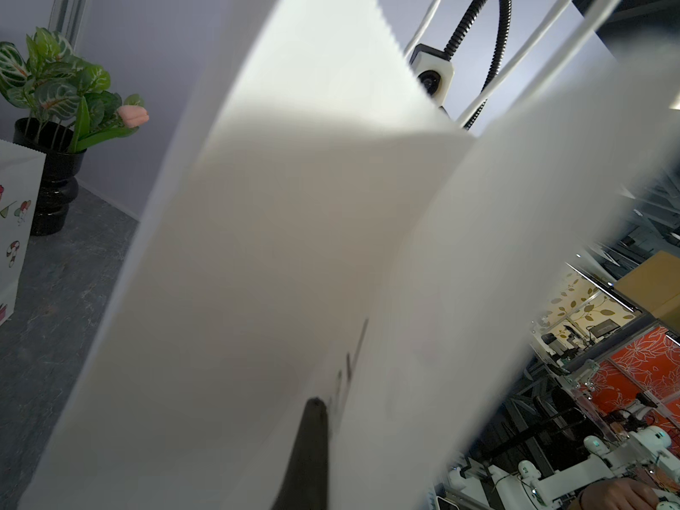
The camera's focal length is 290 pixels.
[request] Determine whether pixel [25, 300] is located at a distance greater than 8 inches from the camera. Return a boolean.
[reply] true
[request] What's the z-distance of pixel [17, 420] from the camera?
[reply] 13.1 inches
[request] Compare pixel [593, 454] with pixel [126, 131]: which one is closer to the camera?
[reply] pixel [126, 131]
